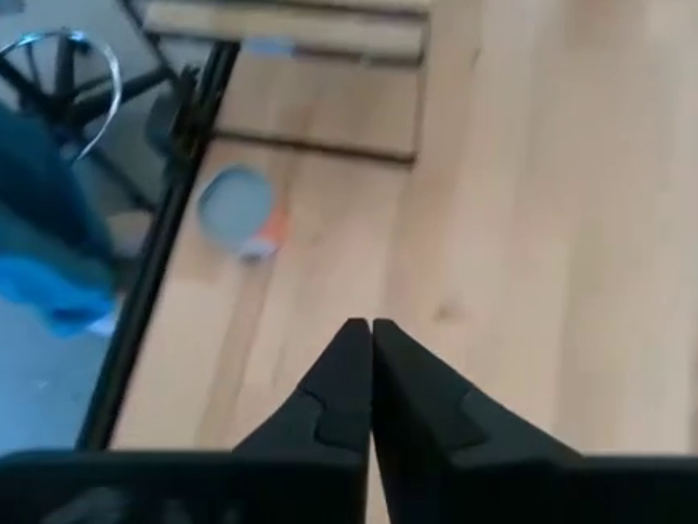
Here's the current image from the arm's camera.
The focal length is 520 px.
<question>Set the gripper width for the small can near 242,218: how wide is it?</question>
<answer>6.2cm.</answer>
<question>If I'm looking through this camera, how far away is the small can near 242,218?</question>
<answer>40.9cm.</answer>
